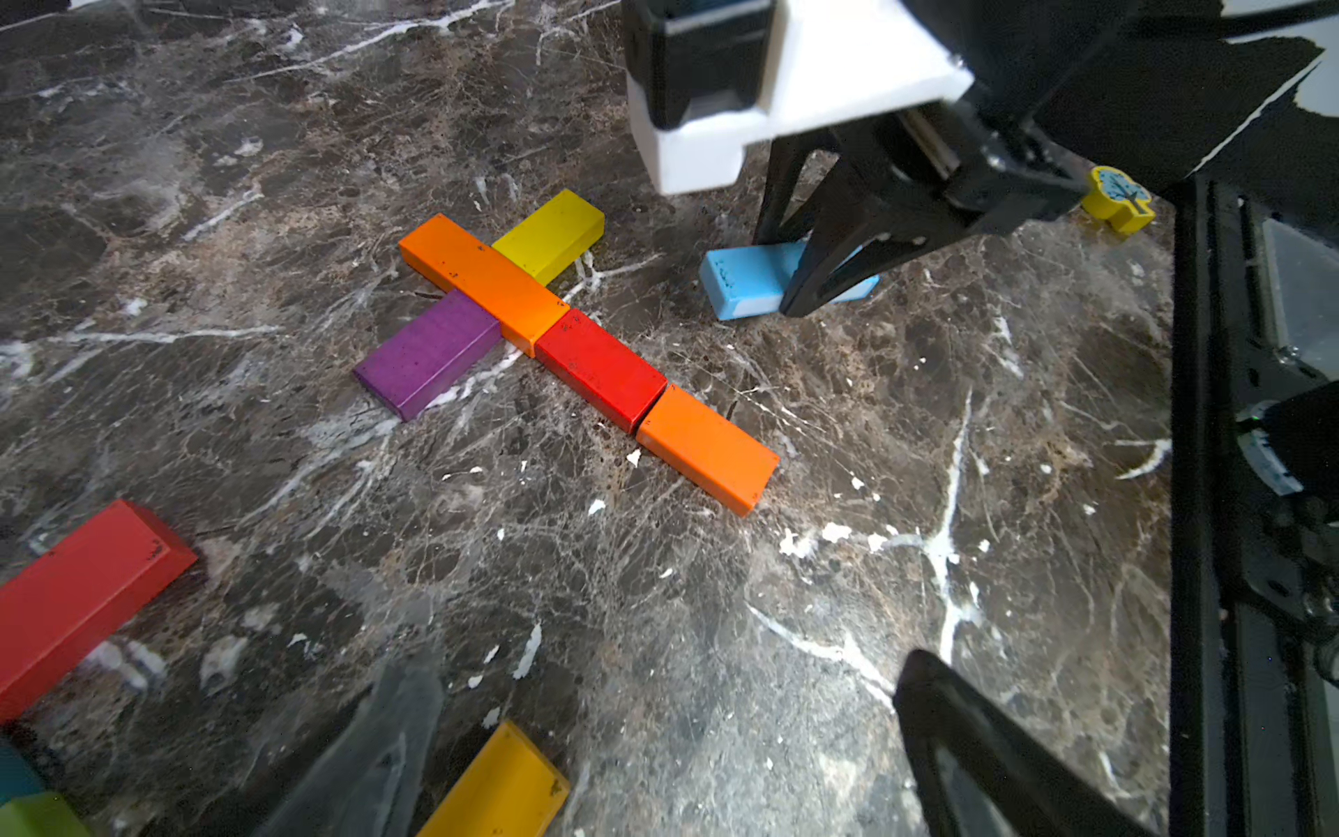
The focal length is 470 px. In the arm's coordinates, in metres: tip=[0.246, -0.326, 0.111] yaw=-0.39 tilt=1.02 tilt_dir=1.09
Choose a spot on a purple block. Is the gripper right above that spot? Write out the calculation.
Purple block: at (427, 354)
Where the gripper would land: (619, 688)
Error right in the image ≈ -0.093 m
Error up in the image ≈ 0.122 m
Image right, in the arm's axes = (cos(yaw), sin(yaw)) = (cos(-0.39), sin(-0.39)) = (0.925, -0.380)
Image up, in the arm's axes = (-sin(yaw), cos(yaw)) = (0.380, 0.925)
Move = error right * image right + error up * image up = -0.093 * (0.925, -0.380) + 0.122 * (0.380, 0.925) = (-0.040, 0.148) m
Target = tip + move = (0.246, -0.326) + (-0.040, 0.148) = (0.206, -0.178) m
Distance to move = sqrt((-0.040)^2 + 0.148^2) = 0.153 m
Lined up (within 0.02 m)? 0.153 >= 0.02, so no
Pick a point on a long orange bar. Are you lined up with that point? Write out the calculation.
Long orange bar: at (481, 280)
Where the gripper would land: (619, 688)
Error right in the image ≈ -0.078 m
Error up in the image ≈ 0.166 m
Image right, in the arm's axes = (cos(yaw), sin(yaw)) = (cos(-0.39), sin(-0.39)) = (0.925, -0.380)
Image up, in the arm's axes = (-sin(yaw), cos(yaw)) = (0.380, 0.925)
Move = error right * image right + error up * image up = -0.078 * (0.925, -0.380) + 0.166 * (0.380, 0.925) = (-0.009, 0.183) m
Target = tip + move = (0.246, -0.326) + (-0.009, 0.183) = (0.237, -0.143) m
Distance to move = sqrt((-0.009)^2 + 0.183^2) = 0.183 m
Lined up (within 0.02 m)? 0.183 >= 0.02, so no
